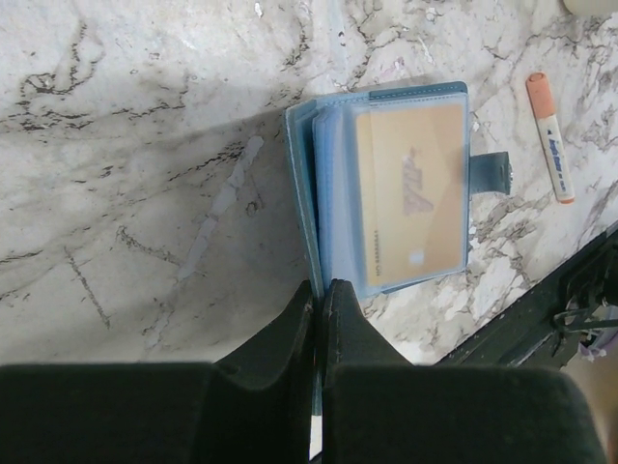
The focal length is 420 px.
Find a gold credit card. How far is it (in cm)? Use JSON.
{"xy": [410, 139], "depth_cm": 17.6}
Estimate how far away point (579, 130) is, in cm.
35.2
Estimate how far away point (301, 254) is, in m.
0.19
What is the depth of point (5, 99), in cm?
11.4
